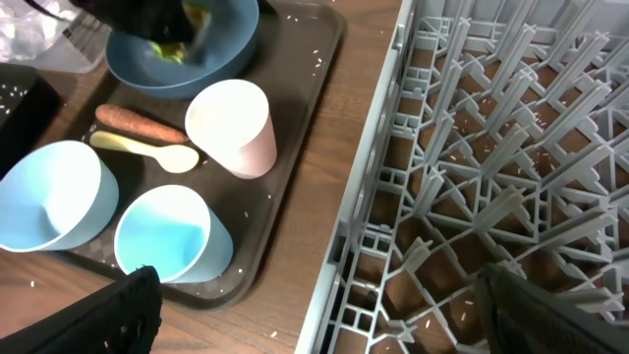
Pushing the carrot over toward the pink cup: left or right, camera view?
right
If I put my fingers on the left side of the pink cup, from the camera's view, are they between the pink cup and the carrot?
yes
